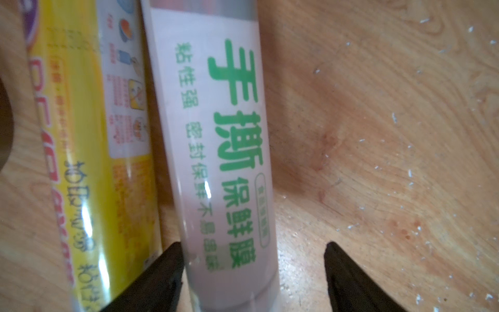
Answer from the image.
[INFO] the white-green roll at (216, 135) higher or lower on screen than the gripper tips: higher
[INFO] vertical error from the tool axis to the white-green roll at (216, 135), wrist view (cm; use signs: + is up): 6.3
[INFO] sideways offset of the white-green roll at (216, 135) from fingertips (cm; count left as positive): 1.3
